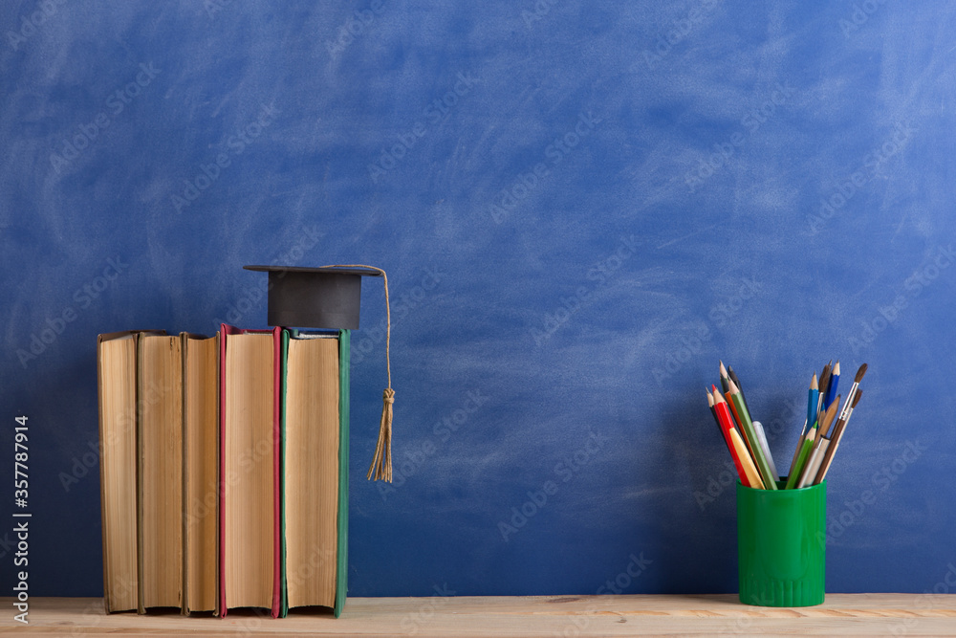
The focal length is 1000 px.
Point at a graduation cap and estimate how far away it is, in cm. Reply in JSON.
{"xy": [333, 314], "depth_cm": 73.0}
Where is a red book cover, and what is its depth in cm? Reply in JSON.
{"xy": [222, 467], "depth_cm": 72.0}
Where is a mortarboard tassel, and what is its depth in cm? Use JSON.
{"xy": [388, 398], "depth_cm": 77.0}
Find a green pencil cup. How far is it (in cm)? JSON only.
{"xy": [781, 545], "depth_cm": 75.0}
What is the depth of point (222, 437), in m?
0.72
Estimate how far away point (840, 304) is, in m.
0.82
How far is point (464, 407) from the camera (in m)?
0.82
